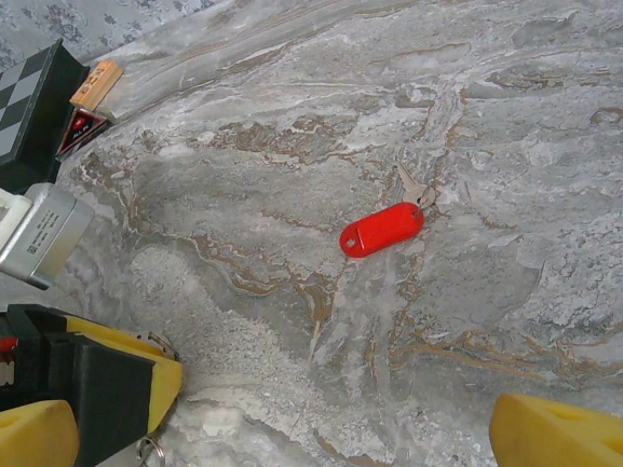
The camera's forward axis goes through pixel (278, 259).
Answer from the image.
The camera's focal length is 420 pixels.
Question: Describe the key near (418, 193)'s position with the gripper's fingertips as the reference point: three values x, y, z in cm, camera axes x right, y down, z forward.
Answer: (7.9, -7.3, 14.8)

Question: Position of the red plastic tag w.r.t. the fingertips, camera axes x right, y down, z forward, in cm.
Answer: (6.5, -5.6, 13.9)

